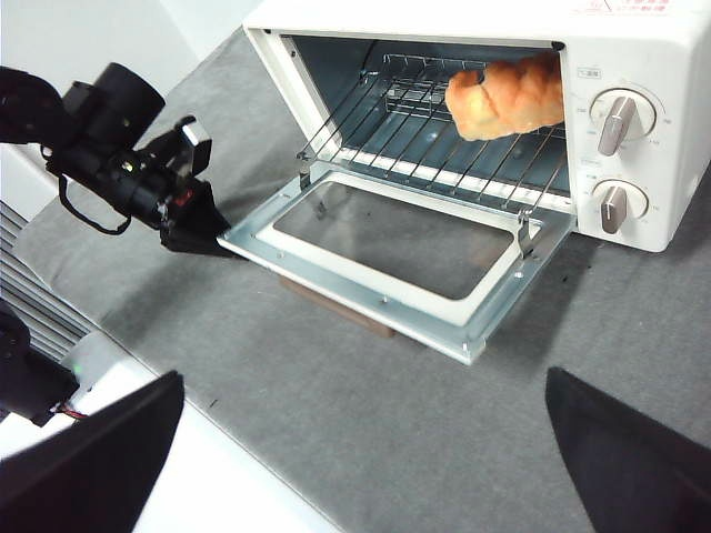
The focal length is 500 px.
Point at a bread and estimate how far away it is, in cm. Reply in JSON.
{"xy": [506, 97], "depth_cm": 36.3}
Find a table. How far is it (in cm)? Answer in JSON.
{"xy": [334, 412], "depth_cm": 42.0}
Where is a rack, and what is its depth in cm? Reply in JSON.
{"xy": [422, 123], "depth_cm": 50.8}
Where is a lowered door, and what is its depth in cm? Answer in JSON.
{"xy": [394, 261], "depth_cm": 49.1}
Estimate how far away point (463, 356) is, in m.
0.32
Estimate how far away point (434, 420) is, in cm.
38.7
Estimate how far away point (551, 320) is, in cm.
40.0
